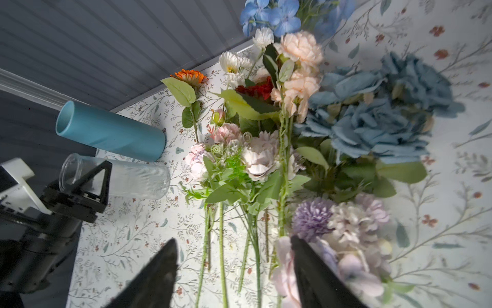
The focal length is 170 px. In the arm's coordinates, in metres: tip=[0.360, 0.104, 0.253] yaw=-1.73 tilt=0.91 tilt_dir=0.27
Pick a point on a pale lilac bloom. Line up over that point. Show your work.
Pale lilac bloom: at (287, 266)
Spot straight below the gripper: (291, 228)
Gap right in the image ≈ 0.004 m
Gap up in the image ≈ -0.028 m
Image right, in the arm's axes = (cos(yaw), sin(yaw)) = (cos(-1.73), sin(-1.73)) = (-0.159, -0.987)
Image up, in the arm's axes = (-sin(yaw), cos(yaw)) = (0.987, -0.159)
Move = gap right × image right + gap up × image up = 0.004 × (-0.159, -0.987) + (-0.028) × (0.987, -0.159) = (-0.028, 0.001) m
New position = tip + move = (0.360, 0.104) + (-0.028, 0.001) = (0.332, 0.105) m
Distance to move = √((-0.028)² + 0.001²) = 0.028 m
Lined up to begin with (within 0.02 m)? 0.028 ≥ 0.02, so no
